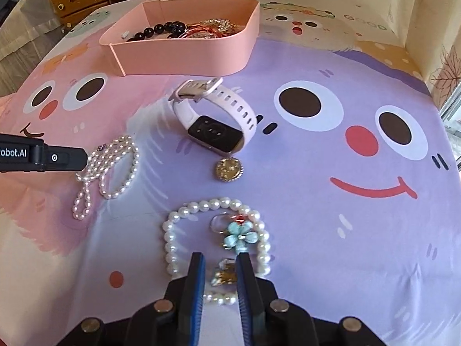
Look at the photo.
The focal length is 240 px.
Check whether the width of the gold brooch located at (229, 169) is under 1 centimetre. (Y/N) N
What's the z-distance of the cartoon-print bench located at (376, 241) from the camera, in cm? 14.6 centimetres
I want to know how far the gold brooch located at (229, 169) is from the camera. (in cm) 17.4 centimetres
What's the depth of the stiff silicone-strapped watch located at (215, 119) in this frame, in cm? 20.2 centimetres
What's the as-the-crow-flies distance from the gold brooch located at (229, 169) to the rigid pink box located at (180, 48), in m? 0.134 metres
